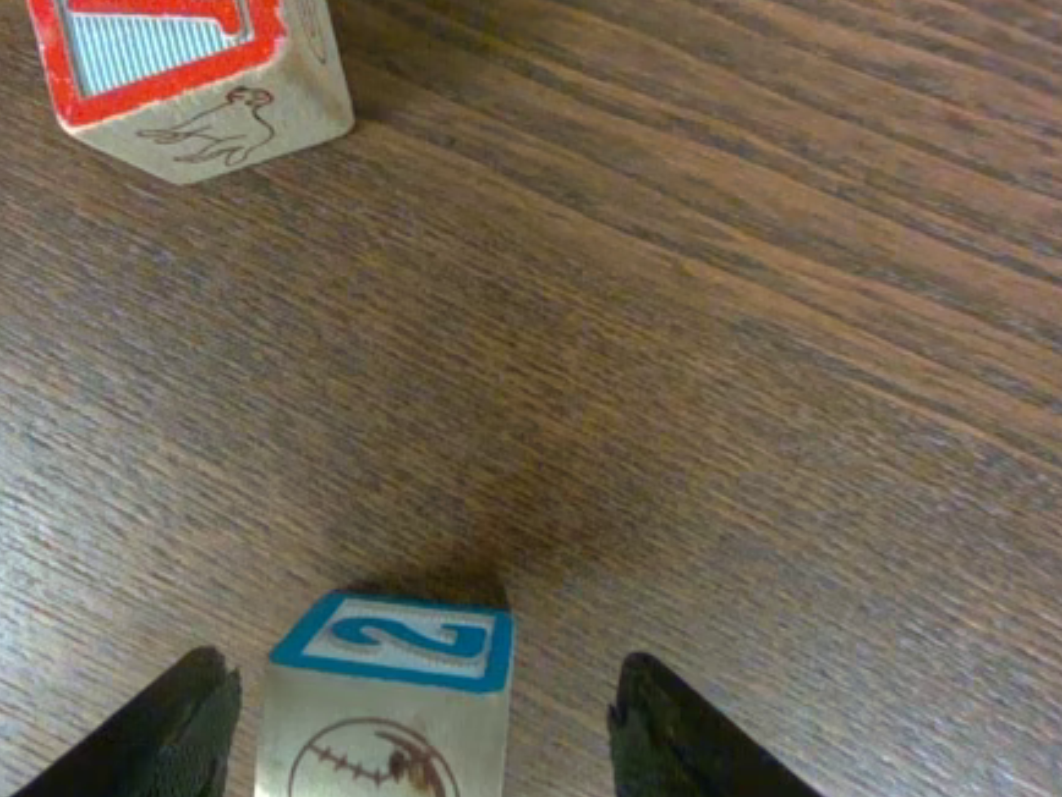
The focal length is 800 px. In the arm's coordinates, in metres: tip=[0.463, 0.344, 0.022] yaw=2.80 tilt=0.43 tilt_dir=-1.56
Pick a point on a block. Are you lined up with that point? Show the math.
Block: pixel (390, 668)
Going straight down, the gripper lands at: (417, 691)
Error right in the picture ~ -0.003 m
Error up in the picture ~ 0.003 m
Picture right, in the arm's axes = (cos(yaw), sin(yaw)) = (cos(2.80), sin(2.80)) = (-0.942, 0.335)
Picture up, in the arm's axes = (-sin(yaw), cos(yaw)) = (-0.335, -0.942)
Move = error right * picture right + error up * picture up = -0.003 * (-0.942, 0.335) + 0.003 * (-0.335, -0.942) = (0.002, -0.004) m
New position = tip + move = (0.463, 0.344) + (0.002, -0.004) = (0.465, 0.340) m
Length of the move = sqrt(0.002**2 + (-0.004)**2) = 0.004 m
Lined up (within 0.02 m)? 0.004 < 0.02, so yes
